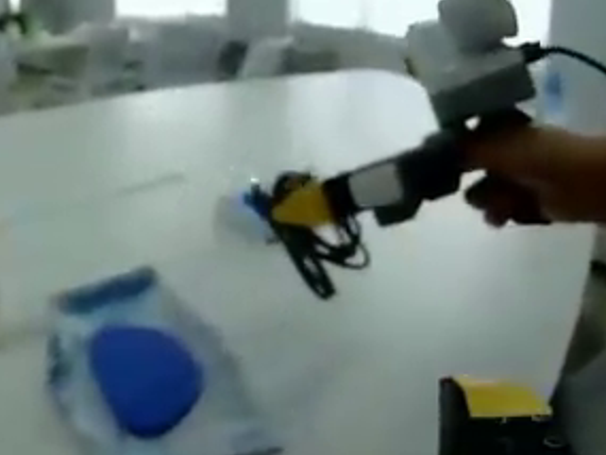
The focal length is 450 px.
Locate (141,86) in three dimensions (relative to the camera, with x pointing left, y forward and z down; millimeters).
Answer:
(1064, 2796, -958)

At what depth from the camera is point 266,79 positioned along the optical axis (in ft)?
5.22

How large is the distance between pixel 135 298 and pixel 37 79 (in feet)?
10.71

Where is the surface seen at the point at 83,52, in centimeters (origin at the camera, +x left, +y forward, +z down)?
(142.2, 259.3, -118.1)

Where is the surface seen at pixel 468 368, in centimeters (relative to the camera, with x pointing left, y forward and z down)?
(-14.9, 36.1, 12.0)

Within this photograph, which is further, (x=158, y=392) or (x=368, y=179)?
(x=158, y=392)

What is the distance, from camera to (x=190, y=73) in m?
2.67

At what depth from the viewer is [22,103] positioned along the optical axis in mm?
2698

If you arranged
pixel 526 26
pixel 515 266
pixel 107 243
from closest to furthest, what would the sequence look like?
pixel 107 243, pixel 515 266, pixel 526 26

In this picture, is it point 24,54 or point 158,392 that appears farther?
point 24,54

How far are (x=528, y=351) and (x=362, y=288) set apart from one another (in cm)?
18.5

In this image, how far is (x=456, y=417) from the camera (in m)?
0.10

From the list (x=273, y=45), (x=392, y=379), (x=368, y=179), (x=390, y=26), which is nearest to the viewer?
(x=368, y=179)

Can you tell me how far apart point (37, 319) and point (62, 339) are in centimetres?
4.6

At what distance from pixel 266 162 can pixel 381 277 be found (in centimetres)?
35.7

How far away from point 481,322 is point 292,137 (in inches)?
23.83

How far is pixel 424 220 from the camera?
619 mm

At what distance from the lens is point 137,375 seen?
0.970ft

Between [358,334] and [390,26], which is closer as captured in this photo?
[358,334]

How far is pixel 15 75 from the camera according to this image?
2.72 meters

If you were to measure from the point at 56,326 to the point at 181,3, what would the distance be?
377.8 cm

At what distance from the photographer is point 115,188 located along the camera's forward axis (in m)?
0.60

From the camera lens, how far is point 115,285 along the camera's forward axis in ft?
1.19
